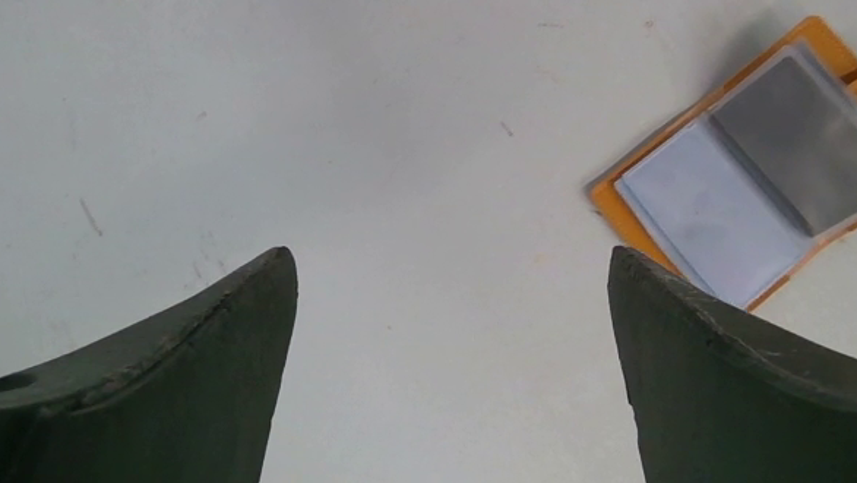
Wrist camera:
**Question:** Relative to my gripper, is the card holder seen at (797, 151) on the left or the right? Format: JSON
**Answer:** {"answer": "right"}

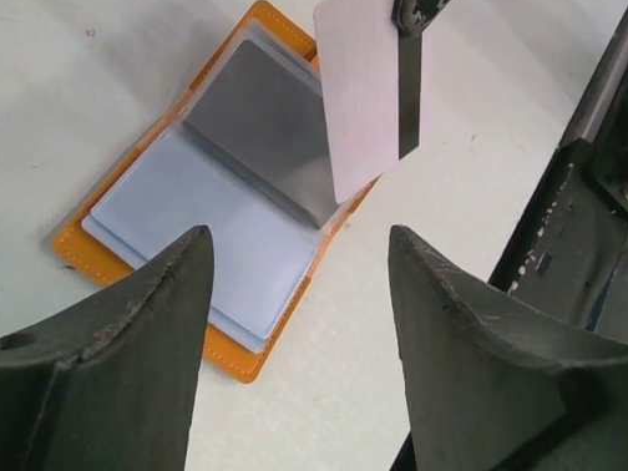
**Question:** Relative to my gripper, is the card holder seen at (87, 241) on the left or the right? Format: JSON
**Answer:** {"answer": "left"}

